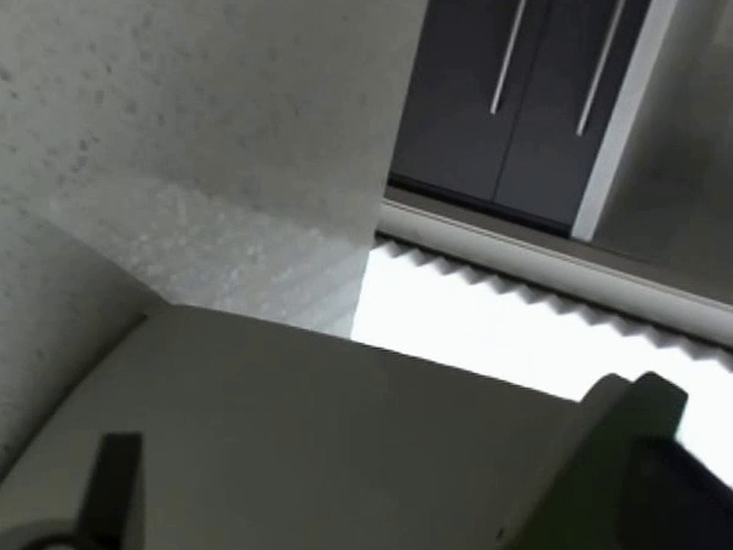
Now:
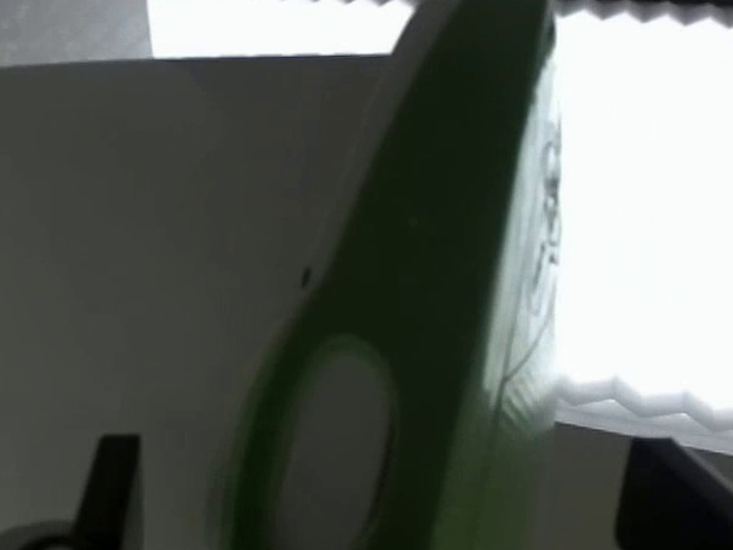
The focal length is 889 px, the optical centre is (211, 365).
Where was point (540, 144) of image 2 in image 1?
hidden
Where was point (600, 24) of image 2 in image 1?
[728, 375]
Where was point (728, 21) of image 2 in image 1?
out of view
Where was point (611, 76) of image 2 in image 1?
[730, 424]
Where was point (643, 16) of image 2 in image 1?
out of view
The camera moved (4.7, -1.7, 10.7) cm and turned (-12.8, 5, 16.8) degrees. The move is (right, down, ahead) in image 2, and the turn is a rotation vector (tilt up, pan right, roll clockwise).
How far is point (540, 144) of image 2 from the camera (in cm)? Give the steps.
Same point in image 1: hidden, so can't triangulate
Depth by eye ≈ 19.2 cm
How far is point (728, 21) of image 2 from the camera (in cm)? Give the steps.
Same point in image 1: out of view, so can't triangulate
Depth by eye ≈ 123.6 cm
